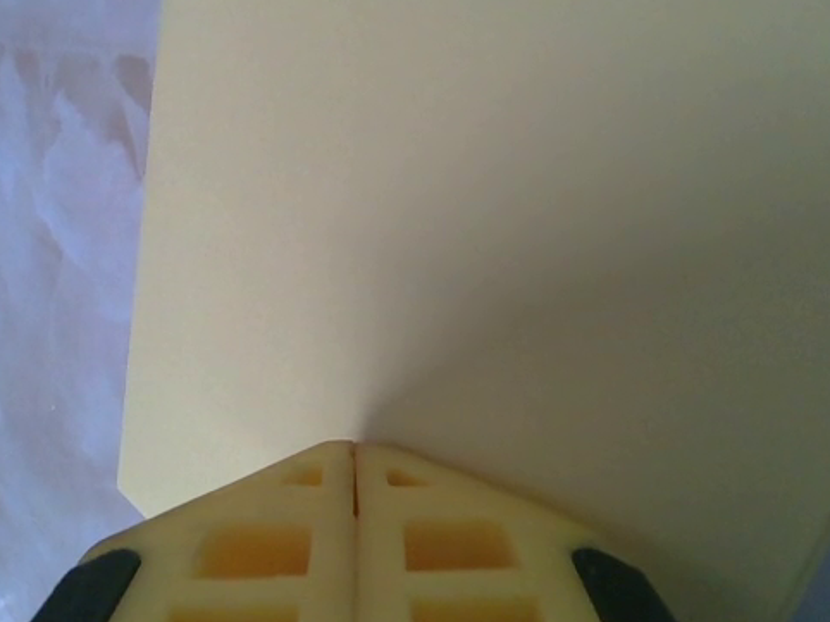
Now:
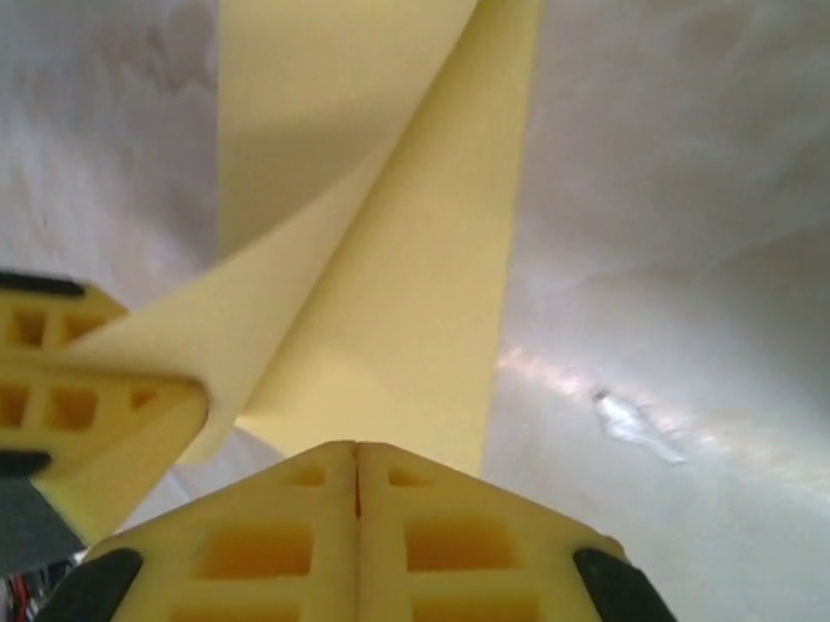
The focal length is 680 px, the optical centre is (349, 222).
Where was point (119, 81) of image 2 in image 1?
[47, 121]
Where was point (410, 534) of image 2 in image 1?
on the gripper
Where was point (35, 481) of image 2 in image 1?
out of view
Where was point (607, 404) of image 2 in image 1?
out of view
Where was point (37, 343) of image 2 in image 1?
out of view
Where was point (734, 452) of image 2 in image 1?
out of view
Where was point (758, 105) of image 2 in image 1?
out of view
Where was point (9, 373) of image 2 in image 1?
out of view
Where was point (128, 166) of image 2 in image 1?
[50, 266]
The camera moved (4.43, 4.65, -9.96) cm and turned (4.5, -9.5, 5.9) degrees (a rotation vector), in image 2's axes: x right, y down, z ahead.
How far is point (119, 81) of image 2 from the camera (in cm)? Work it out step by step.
In image 1: (47, 121)
Lens distortion: small
Without the rotation = (47, 121) rotated by (-4.5, 9.5, -5.9) degrees = (170, 203)
Disparity in y = 203 - 81 = 122 px
Pixels from centre = 203 - 222 = -19 px
Depth = (focal length * move down - pixels from centre * move ahead) / disparity = (680 * 4.65 - (-19) * (-9.96)) / 122 = (3162 - 189.24) / 122 = 2972.76 / 122 = 24.4 cm
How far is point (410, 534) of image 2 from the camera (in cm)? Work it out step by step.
In image 1: it moves with the camera, so can't triangulate
Estimated depth ~ 7.0 cm
